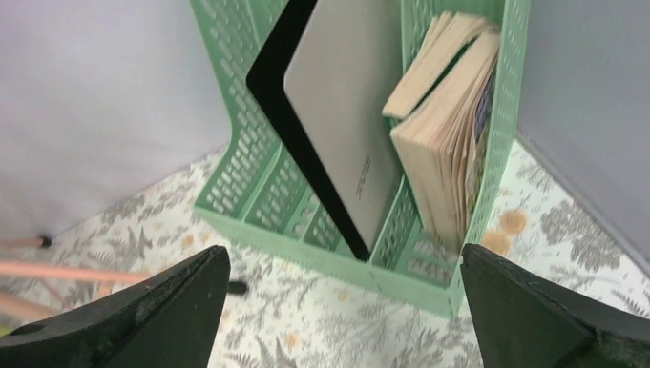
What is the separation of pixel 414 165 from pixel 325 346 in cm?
23.8

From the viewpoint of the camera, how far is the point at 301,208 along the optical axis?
1.849 feet

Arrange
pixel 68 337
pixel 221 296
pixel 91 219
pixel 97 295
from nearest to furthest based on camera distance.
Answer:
pixel 68 337, pixel 221 296, pixel 97 295, pixel 91 219

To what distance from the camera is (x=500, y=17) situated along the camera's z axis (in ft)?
1.275

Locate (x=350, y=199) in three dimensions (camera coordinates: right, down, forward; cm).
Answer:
(2.2, 1.4, 34.8)

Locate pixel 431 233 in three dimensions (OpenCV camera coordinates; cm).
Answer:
(11.8, 5.4, 44.8)

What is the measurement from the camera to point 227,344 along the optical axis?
1.619 feet

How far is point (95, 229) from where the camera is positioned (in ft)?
2.202

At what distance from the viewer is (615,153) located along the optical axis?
0.402 metres

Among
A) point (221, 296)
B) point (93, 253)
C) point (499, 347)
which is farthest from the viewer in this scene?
point (93, 253)

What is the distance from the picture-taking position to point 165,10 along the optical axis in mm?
510

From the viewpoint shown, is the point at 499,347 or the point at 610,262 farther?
the point at 610,262

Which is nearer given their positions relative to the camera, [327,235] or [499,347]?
[499,347]

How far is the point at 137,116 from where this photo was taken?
595mm

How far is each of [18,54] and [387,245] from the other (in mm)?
465

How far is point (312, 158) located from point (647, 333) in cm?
23.8

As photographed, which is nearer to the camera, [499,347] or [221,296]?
[499,347]

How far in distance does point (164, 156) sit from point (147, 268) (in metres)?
0.175

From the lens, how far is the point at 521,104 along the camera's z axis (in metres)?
0.516

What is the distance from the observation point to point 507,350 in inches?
4.08

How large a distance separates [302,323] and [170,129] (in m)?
0.351

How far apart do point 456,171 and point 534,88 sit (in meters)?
0.233

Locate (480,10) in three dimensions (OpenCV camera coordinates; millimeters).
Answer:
(149, -166, 393)
